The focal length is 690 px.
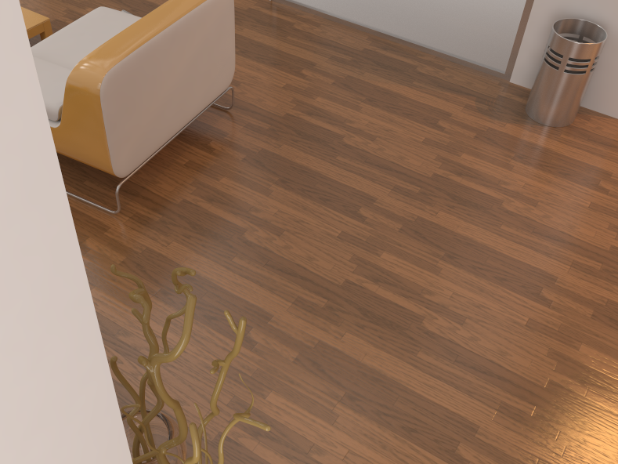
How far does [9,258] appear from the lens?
0.55 metres

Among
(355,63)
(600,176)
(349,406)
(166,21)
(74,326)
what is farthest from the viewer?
(355,63)

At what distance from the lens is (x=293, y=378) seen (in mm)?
2325

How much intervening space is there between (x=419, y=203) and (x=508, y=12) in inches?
49.7

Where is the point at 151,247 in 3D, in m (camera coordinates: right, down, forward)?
(-0.62, 0.06, 2.73)

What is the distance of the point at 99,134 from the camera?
2562 mm

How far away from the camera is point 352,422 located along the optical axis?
2.22m

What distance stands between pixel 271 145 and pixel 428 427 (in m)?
1.56

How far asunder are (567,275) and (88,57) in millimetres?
1987

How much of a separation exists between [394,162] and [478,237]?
57cm

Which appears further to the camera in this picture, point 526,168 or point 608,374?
point 526,168

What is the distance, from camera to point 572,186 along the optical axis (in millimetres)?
3162

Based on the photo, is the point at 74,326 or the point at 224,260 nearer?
the point at 74,326

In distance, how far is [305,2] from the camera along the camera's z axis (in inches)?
166

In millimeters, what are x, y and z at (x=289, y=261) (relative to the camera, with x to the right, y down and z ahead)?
(-77, 116, 2719)

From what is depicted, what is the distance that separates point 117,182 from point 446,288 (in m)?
1.46

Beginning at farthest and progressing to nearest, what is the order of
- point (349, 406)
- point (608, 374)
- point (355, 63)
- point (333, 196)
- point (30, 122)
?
point (355, 63)
point (333, 196)
point (608, 374)
point (349, 406)
point (30, 122)

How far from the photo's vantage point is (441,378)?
236 cm

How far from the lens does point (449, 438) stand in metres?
2.20

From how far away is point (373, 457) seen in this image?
2.13 m

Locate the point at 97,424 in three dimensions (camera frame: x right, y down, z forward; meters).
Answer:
(-0.24, 0.22, 0.78)

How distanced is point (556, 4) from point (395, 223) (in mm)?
1445
